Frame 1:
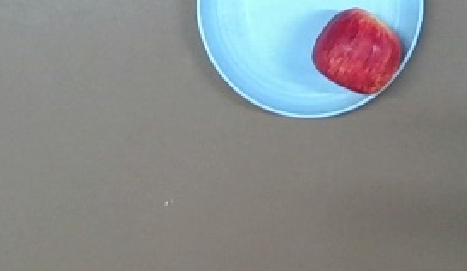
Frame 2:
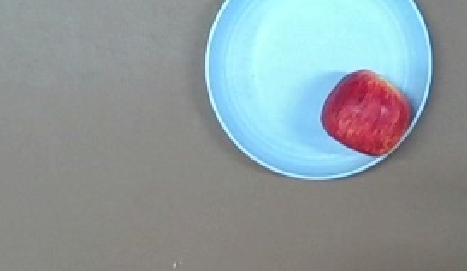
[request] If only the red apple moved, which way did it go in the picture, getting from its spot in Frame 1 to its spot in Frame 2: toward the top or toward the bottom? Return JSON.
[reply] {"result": "toward the bottom"}
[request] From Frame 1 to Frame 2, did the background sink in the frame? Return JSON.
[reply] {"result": "yes"}
